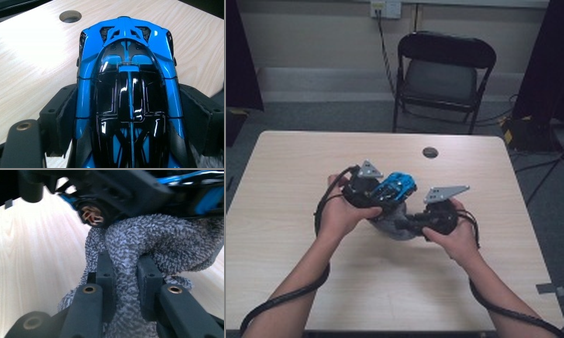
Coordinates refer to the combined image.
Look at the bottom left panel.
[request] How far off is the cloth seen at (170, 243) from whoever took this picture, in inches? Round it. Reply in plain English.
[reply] The estimated depth of the cloth seen at (170, 243) from the camera is 3 in.
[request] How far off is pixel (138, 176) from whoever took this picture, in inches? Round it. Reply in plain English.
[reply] The estimated depth of pixel (138, 176) from the camera is 3 in.
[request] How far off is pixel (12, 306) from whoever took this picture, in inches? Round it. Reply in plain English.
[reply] The estimated depth of pixel (12, 306) from the camera is 8 in.
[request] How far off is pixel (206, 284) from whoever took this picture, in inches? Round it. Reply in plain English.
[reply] The estimated depth of pixel (206, 284) from the camera is 7 in.
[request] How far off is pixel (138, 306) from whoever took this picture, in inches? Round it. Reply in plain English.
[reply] The estimated depth of pixel (138, 306) from the camera is 3 in.
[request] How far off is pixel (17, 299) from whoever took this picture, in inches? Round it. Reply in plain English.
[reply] The estimated depth of pixel (17, 299) from the camera is 9 in.
